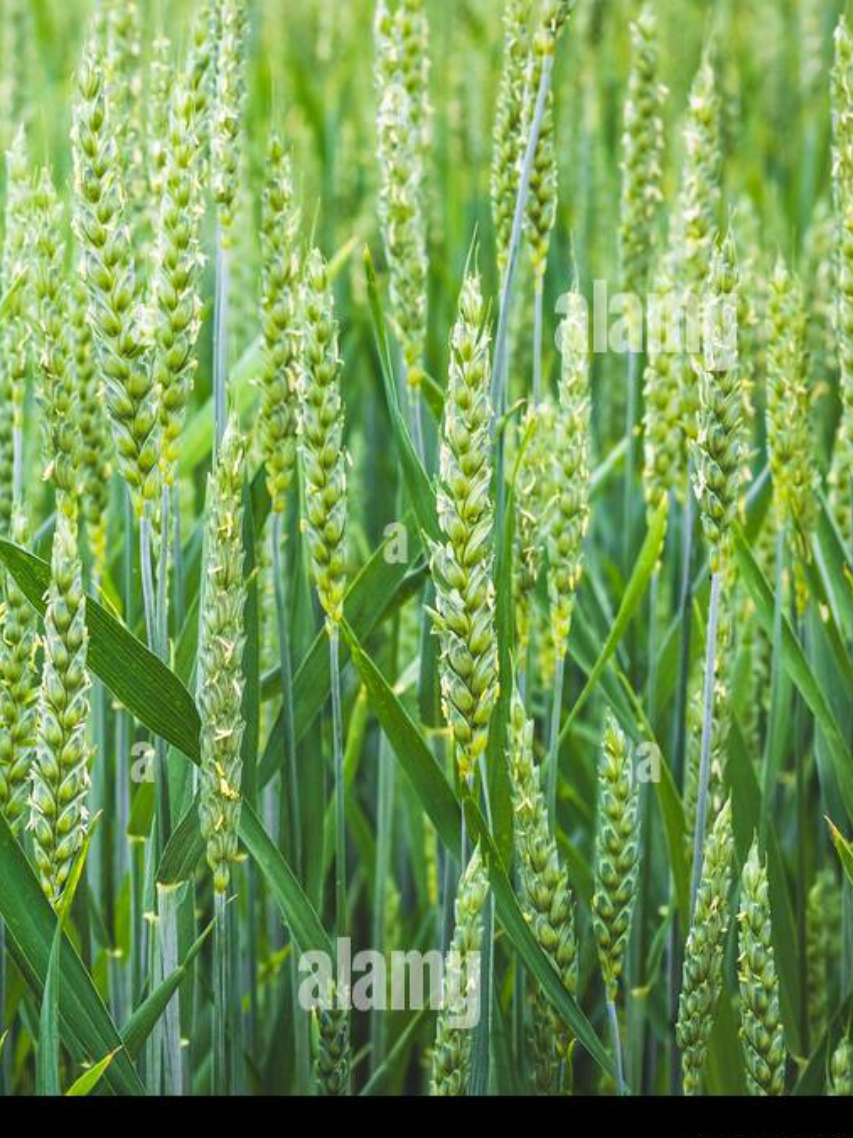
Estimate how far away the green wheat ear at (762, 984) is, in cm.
120.7
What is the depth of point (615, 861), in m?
1.21
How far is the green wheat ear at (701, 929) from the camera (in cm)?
119.9
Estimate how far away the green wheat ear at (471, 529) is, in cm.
115.9
